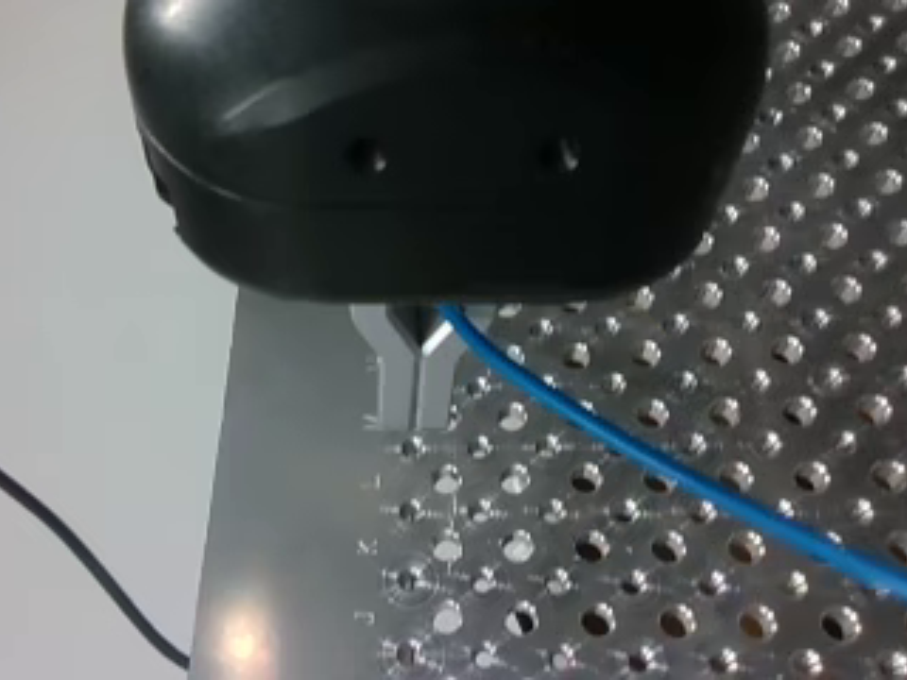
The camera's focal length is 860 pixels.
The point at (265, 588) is 0.0 cm above the work surface.
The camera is 24.5 cm above the work surface.
